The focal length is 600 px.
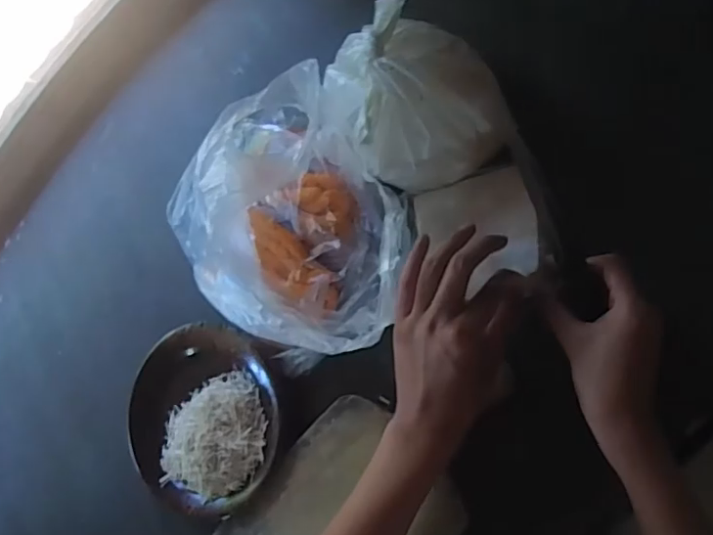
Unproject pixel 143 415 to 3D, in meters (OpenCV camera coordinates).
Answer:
(-0.226, 0.147, 0.592)

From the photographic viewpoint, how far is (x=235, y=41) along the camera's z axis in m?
0.72

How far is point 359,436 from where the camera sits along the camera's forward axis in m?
0.51

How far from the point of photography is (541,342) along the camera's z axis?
1.508 feet

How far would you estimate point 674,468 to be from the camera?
379 mm

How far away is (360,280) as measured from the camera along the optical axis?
536mm

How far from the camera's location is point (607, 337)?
0.39m

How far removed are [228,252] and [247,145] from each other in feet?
0.55

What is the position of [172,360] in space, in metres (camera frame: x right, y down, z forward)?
(-0.188, 0.089, 0.588)

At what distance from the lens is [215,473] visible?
0.53 m

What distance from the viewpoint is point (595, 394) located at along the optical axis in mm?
395

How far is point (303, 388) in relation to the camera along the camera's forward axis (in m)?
0.55

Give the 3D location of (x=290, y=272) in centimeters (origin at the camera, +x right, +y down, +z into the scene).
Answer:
(-6.0, 0.4, 54.8)
